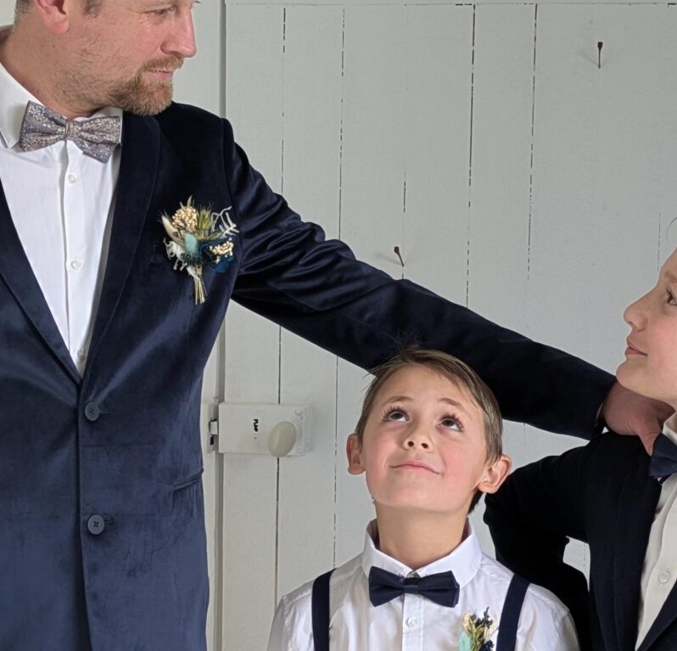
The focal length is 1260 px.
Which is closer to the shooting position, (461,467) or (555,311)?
(461,467)

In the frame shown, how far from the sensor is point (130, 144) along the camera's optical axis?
5.90 feet

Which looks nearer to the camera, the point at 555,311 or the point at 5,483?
the point at 5,483

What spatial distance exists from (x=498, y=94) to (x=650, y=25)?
1.17 ft

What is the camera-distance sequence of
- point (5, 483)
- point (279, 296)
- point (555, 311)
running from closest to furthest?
1. point (5, 483)
2. point (279, 296)
3. point (555, 311)

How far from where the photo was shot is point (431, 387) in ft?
5.87

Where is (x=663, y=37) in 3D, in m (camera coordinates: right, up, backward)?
(0.70, 0.62, -2.68)

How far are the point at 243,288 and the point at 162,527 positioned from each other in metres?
0.43

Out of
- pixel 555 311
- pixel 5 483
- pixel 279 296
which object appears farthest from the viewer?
pixel 555 311

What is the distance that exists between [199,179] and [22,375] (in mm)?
396

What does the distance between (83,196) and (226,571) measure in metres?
1.46

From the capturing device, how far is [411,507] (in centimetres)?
172

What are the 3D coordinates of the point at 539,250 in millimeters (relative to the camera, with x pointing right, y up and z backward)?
(444, 165, -2772)

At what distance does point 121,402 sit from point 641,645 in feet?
2.45

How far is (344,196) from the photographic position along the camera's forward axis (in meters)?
2.84

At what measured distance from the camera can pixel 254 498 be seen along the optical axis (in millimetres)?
2963

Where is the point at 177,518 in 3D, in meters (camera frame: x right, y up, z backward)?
(-0.22, -0.27, -1.78)

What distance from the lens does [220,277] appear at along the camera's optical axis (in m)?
1.83

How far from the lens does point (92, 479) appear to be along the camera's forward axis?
1.70 metres

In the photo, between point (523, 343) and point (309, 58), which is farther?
point (309, 58)

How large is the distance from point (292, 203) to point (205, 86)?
33cm

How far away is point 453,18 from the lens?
2.75 meters

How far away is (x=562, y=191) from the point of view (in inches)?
108
